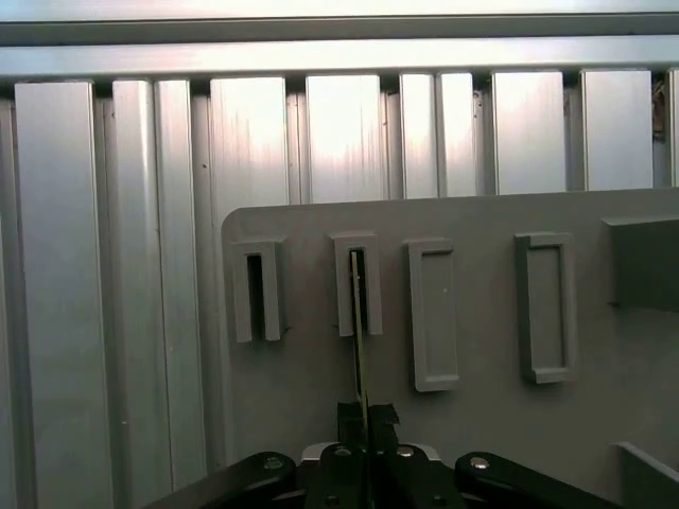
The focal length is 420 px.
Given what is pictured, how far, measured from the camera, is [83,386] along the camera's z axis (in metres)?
0.173

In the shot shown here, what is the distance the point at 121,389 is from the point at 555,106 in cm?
22.1

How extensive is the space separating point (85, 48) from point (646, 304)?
0.802 ft

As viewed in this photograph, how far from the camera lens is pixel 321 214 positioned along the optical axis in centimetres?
16.9

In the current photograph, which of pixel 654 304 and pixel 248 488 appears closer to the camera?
pixel 248 488

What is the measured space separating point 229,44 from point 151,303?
4.47 inches

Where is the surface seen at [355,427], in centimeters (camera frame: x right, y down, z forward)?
(0.6, 5.5, 13.7)

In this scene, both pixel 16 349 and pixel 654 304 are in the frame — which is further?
pixel 16 349

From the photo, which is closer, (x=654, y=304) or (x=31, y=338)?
(x=654, y=304)

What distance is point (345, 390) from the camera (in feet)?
0.557

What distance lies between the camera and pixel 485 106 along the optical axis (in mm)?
180

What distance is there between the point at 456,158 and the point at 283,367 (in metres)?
0.113

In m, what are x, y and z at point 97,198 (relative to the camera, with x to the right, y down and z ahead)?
(-0.100, -0.026, 0.173)

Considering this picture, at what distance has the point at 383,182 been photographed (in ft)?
0.584

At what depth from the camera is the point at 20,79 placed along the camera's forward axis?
6.73 inches

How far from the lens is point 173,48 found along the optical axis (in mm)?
173

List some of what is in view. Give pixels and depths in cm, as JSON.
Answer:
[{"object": "stick", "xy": [358, 319], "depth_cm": 15.2}]

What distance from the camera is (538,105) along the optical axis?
17.9 cm
